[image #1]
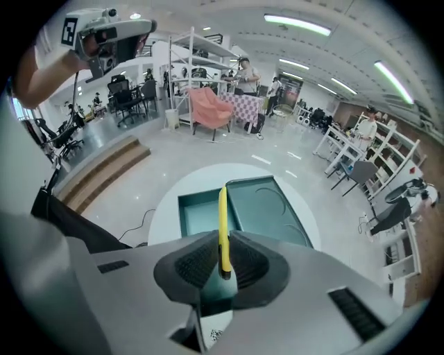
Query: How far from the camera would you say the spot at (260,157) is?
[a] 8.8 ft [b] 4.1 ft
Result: [a]
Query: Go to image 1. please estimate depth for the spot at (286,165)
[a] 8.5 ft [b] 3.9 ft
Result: [a]
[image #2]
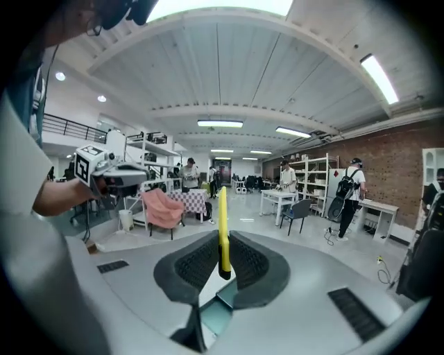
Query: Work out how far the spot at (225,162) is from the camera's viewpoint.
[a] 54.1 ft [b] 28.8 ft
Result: [b]
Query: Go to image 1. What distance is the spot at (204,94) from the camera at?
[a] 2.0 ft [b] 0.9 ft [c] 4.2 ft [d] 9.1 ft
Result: [d]
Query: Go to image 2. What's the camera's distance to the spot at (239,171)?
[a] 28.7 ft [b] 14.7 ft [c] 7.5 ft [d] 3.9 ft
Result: [a]
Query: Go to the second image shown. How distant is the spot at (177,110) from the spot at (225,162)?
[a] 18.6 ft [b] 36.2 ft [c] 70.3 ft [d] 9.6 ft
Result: [a]
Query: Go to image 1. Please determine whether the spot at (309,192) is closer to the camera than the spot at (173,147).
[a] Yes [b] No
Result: [a]
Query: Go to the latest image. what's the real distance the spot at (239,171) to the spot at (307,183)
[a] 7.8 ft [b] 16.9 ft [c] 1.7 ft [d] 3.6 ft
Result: [b]
